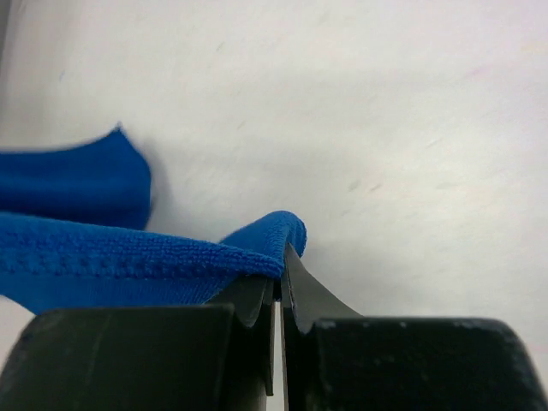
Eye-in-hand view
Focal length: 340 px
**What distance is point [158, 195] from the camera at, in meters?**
0.282 m

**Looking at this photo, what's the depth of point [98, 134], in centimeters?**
29.9 cm

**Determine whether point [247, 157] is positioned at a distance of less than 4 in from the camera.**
no

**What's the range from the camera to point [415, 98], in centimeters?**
24.2 cm

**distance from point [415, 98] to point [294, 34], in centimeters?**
10.7 cm

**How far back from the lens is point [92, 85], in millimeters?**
304 mm

